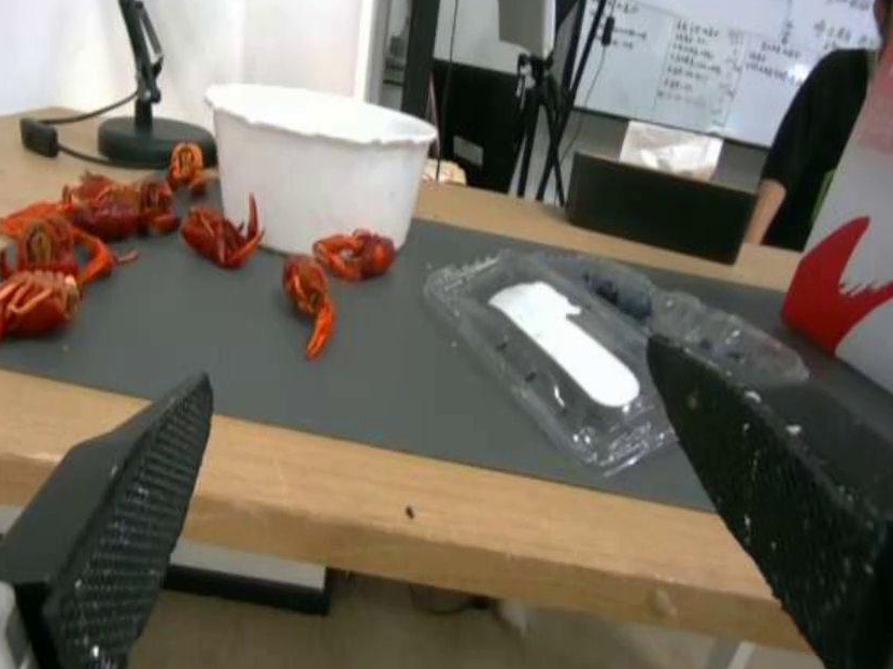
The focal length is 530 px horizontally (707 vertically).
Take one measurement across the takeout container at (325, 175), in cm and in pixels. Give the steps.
Physical size ≈ 18.0 cm
Edges: (219, 158), (416, 191)
Apparent size = √((416 − 219)² + (191 − 158)²) = 200 px
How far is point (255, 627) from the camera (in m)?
1.11
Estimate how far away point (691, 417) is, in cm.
10.3
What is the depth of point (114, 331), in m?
0.33
